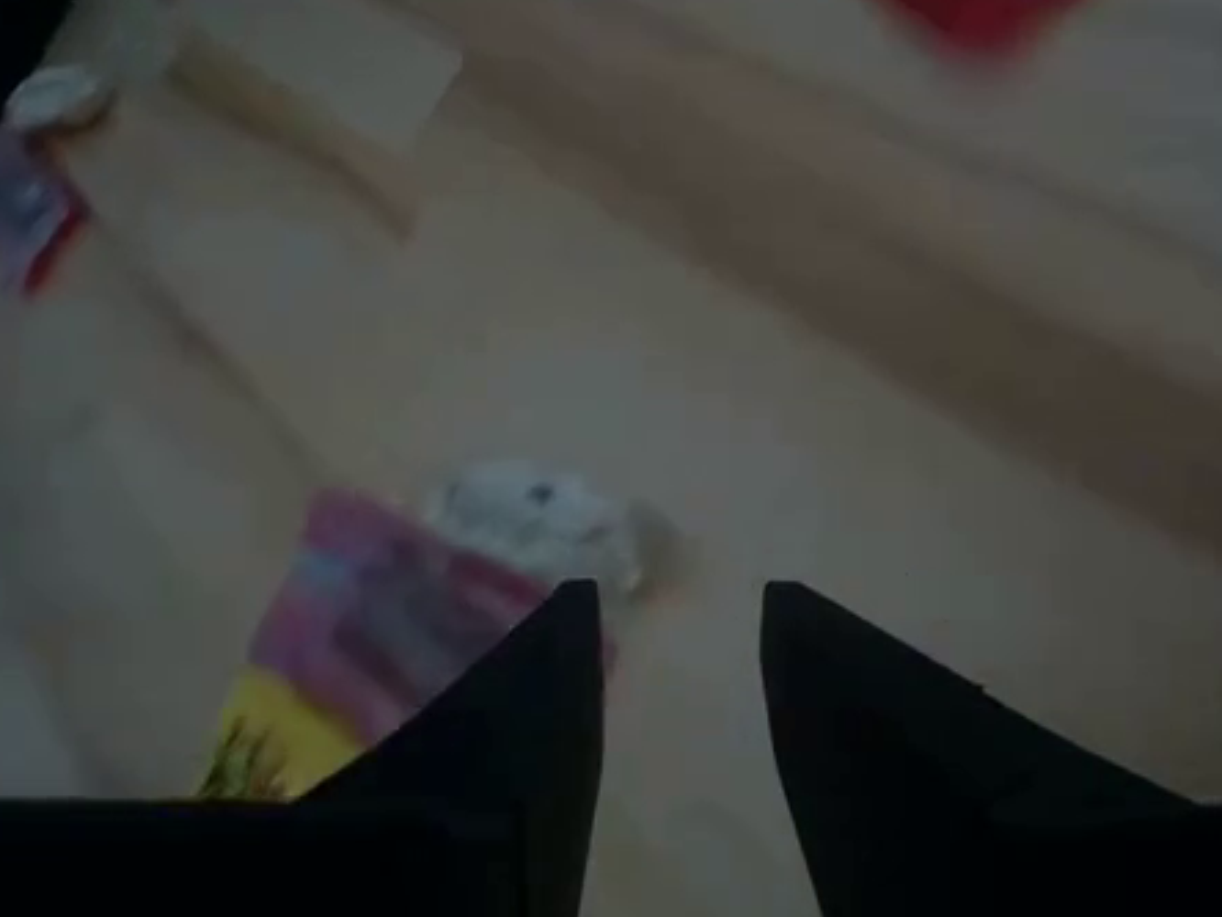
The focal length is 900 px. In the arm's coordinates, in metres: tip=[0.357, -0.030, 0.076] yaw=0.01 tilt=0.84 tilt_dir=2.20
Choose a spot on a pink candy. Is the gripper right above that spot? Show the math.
Pink candy: pixel (392, 620)
Going straight down, the gripper lands at: (890, 661)
Gap right in the picture ~ -0.131 m
Gap up in the picture ~ 0.014 m
Picture right, in the arm's axes = (cos(yaw), sin(yaw)) = (cos(0.01), sin(0.01)) = (1.000, 0.010)
Picture up, in the arm's axes = (-sin(yaw), cos(yaw)) = (-0.010, 1.000)
Move = gap right * picture right + gap up * picture up = -0.131 * (1.000, 0.010) + 0.014 * (-0.010, 1.000) = (-0.131, 0.013) m
Target = tip + move = (0.357, -0.030) + (-0.131, 0.013) = (0.226, -0.017) m
Distance to move = sqrt((-0.131)**2 + 0.013**2) = 0.132 m
Lined up (within 0.02 m)? 0.132 >= 0.02, so no
